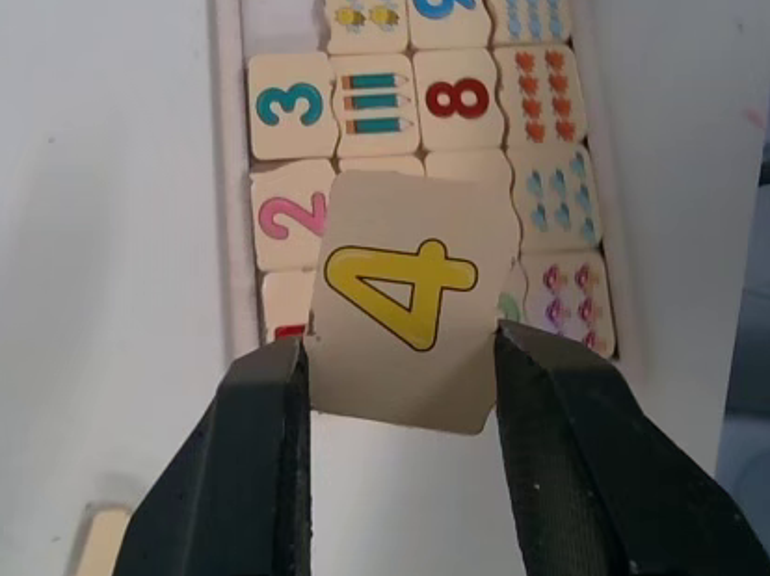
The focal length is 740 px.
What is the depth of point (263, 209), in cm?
22.8
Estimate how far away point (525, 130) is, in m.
0.241
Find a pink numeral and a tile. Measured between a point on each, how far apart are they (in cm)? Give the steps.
Pink numeral: at (276, 207), depth: about 22.9 cm
Tile: at (291, 119), depth: about 23.4 cm
Gap in the image plane: about 2.9 cm
Depth gap = 23.4 - 22.9 = 0.5 cm
Total distance = sqrt(gap in the image plane^2 + depth gap^2) = sqrt(2.9^2 + 0.5^2) = 2.9 cm
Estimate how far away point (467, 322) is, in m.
0.098
